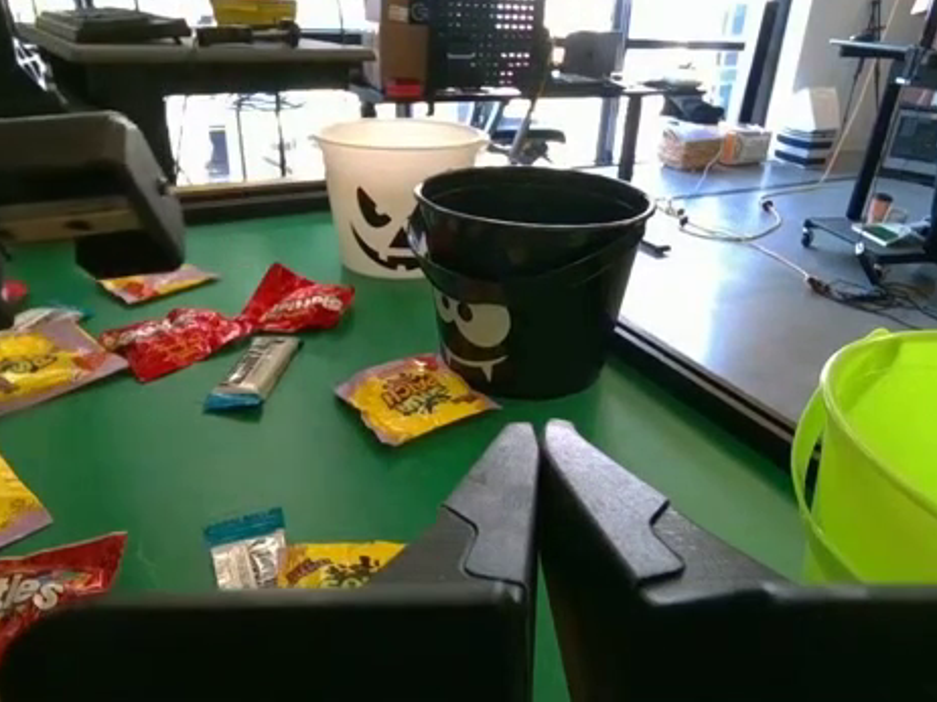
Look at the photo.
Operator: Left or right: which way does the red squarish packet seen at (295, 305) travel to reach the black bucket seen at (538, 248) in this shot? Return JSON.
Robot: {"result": "right"}
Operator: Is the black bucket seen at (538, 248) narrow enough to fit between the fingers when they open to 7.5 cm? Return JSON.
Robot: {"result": false}
